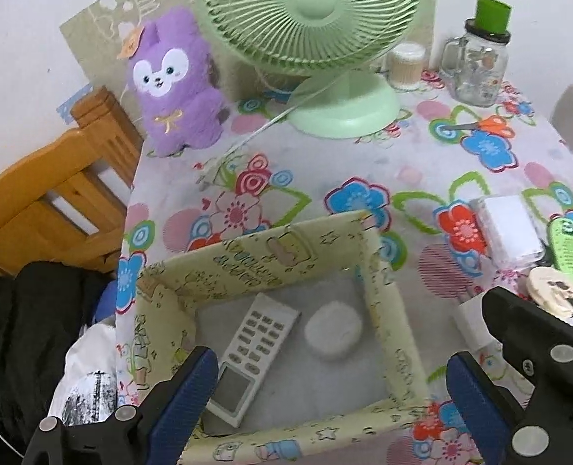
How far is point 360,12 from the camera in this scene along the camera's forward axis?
22.2 centimetres

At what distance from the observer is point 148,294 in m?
0.236

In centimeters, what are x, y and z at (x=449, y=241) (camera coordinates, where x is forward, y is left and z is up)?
(29.8, -17.5, -0.7)

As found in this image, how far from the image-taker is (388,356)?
20.3 centimetres

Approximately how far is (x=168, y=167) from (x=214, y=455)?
0.414m

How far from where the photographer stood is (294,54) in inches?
10.79

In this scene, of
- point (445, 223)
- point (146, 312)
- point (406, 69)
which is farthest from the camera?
point (406, 69)

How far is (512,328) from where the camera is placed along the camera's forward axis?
70 millimetres

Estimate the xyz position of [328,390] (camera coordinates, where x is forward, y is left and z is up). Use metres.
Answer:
(0.240, -0.034, -0.137)

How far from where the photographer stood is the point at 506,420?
0.054m

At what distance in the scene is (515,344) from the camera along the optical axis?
6.3cm

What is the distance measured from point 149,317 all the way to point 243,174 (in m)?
0.236

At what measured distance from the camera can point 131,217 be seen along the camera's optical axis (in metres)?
0.422

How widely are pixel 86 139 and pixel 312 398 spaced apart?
54.0cm

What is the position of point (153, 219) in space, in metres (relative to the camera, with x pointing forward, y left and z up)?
(0.406, 0.188, 0.022)

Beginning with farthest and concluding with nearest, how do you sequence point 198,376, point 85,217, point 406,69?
point 85,217, point 406,69, point 198,376

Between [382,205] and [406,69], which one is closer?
[382,205]

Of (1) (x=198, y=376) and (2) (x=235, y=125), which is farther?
(2) (x=235, y=125)

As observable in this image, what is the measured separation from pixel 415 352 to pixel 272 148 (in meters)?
0.338

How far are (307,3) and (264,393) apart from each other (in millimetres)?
349

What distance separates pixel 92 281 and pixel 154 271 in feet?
2.197

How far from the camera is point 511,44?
42.3 cm

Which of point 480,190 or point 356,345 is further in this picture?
point 480,190
